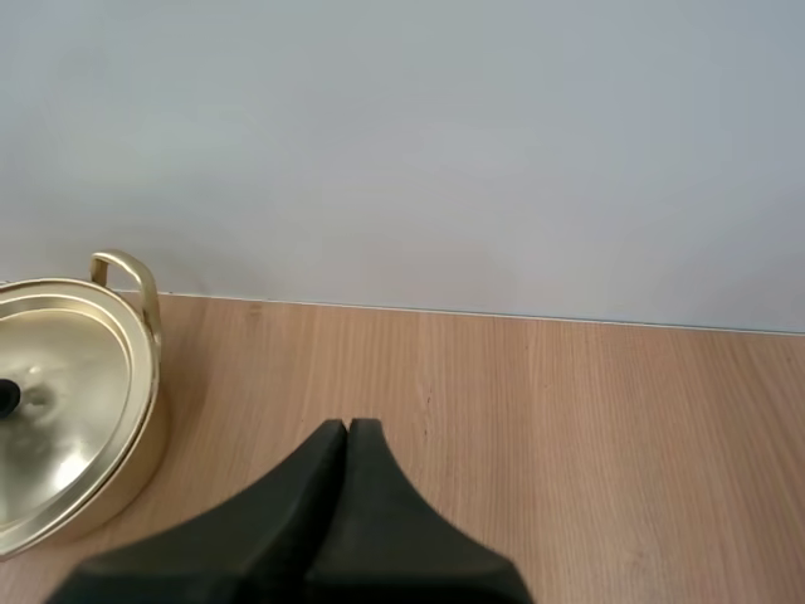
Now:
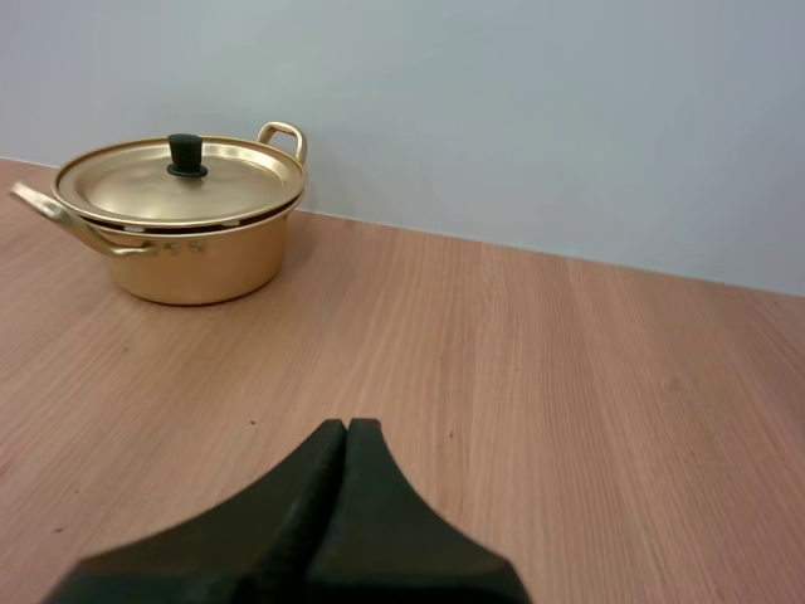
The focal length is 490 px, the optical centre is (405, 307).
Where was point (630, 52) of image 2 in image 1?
[595, 113]
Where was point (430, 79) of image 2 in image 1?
[294, 170]
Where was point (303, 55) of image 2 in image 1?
[102, 159]
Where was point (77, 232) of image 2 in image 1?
out of view
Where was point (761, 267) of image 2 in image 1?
[781, 310]
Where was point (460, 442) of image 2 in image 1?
out of view
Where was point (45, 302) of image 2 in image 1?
out of view
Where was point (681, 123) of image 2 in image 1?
[678, 189]
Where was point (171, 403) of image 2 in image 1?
out of view
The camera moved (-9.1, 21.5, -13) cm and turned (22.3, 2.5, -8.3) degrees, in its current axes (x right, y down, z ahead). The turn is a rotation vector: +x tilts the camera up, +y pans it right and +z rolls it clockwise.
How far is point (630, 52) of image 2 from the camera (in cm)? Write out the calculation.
Same point in image 1: (595, 113)
Lens distortion: small
Without the rotation = (595, 113) rotated by (-22.3, -2.5, 8.3) degrees = (571, 339)
Disparity in y = 339 − 52 = 287 px
Pixels from centre = 339 − 307 = 32 px
Depth = (focal length × move down − pixels from centre × move ahead) / disparity = (490 × 21.5 − 32 × (-13)) / 287 = (10535 − (-416)) / 287 = 10951 / 287 = 38.2 cm
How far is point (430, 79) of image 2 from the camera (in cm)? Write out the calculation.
Same point in image 1: (294, 170)
Lens distortion: small
Without the rotation = (294, 170) rotated by (-22.3, -2.5, 8.3) degrees = (282, 348)
Disparity in y = 348 − 79 = 269 px
Pixels from centre = 348 − 307 = 41 px
Depth = (focal length × move down − pixels from centre × move ahead) / disparity = (490 × 21.5 − 41 × (-13)) / 269 = (10535 − (-533)) / 269 = 11068 / 269 = 41.1 cm
